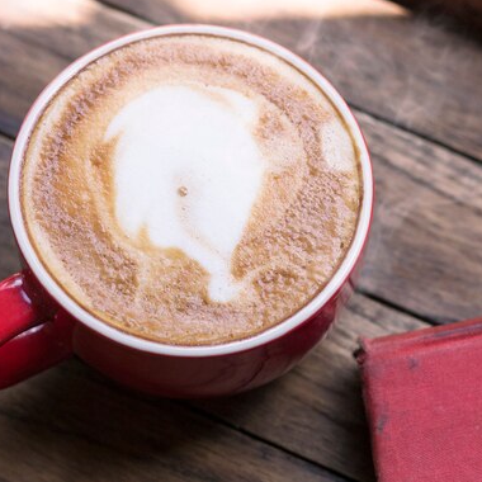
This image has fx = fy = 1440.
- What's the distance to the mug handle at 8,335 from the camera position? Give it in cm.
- 36.9 centimetres.
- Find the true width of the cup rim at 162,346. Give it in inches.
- 3.7 inches.
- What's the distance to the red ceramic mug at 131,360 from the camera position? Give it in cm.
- 36.9 centimetres.
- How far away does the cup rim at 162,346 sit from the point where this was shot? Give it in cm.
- 36.0 centimetres.
